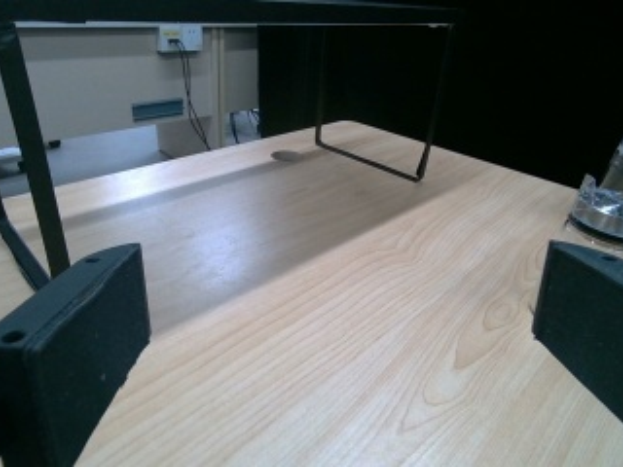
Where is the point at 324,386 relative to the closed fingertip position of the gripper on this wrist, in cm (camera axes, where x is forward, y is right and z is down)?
(19.5, 0.4, 10.4)

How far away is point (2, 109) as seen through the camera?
1.38 metres

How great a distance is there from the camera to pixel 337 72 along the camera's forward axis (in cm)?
157.7

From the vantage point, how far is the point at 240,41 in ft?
6.12

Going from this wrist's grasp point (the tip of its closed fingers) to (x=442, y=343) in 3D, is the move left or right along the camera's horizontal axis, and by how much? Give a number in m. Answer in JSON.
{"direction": "right", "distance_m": 0.105}

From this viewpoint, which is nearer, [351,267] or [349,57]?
[351,267]

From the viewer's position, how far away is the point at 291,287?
16.23 inches

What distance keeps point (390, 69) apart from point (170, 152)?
56.19 inches

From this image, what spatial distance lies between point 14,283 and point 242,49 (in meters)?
1.74

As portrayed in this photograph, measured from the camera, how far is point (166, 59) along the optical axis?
66.57 inches

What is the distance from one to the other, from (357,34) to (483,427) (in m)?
1.43

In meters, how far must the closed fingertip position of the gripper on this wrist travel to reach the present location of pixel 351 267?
0.34

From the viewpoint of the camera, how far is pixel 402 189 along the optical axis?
25.72 inches

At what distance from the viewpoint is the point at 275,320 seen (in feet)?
1.21

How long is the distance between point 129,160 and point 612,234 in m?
2.34

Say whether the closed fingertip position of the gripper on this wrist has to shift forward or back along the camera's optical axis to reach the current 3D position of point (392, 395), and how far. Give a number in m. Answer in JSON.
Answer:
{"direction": "forward", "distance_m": 0.192}

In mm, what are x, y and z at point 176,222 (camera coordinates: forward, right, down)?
(507, -164, -13)

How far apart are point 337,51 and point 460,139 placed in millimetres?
646

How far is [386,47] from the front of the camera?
4.490ft

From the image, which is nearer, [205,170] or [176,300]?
[176,300]

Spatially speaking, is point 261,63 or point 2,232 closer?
point 2,232

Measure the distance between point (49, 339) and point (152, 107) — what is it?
187.4 centimetres

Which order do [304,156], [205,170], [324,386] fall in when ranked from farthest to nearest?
1. [304,156]
2. [205,170]
3. [324,386]

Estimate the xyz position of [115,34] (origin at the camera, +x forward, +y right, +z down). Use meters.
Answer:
(1.515, -0.717, -0.731)

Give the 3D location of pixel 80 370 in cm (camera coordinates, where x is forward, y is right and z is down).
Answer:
(6.9, -3.9, 2.3)

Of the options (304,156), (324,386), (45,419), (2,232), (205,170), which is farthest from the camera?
(304,156)

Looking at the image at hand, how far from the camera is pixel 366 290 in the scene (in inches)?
16.44
